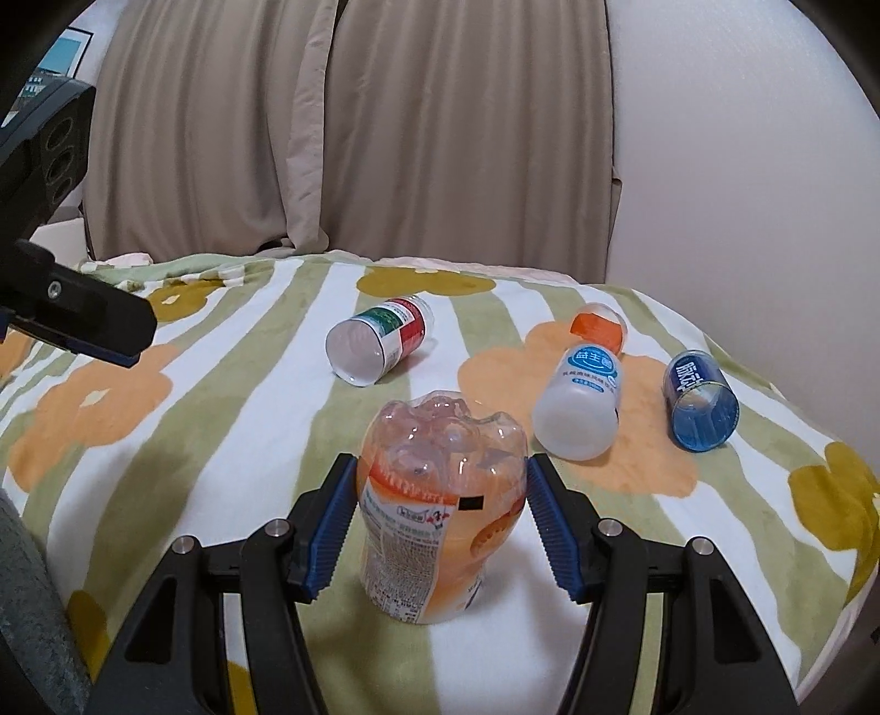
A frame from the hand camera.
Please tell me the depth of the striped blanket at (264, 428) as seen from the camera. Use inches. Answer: Somewhere near 8.7in.
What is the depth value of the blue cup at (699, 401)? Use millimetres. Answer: The camera is 210mm from the blue cup at (699, 401).
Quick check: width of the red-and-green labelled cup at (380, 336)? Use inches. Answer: roughly 2.2in
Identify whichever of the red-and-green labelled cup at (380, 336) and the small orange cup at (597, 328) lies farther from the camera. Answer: Probably the small orange cup.
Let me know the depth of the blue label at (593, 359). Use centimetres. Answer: It's about 22.0cm away.
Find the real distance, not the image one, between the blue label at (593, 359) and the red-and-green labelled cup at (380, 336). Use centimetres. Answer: Best guess: 16.8cm.
